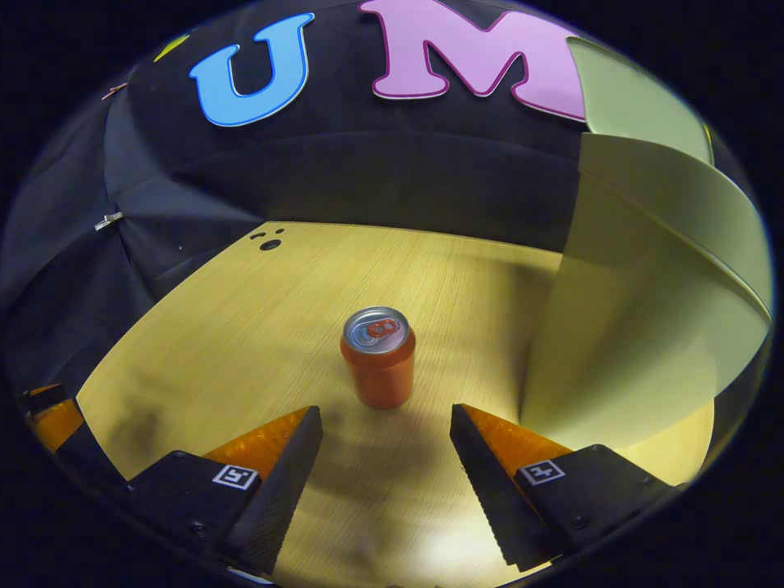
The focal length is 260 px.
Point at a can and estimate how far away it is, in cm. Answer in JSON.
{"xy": [379, 340], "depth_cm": 19.4}
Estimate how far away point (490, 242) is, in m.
0.517
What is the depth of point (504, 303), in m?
0.370
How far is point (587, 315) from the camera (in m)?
0.138
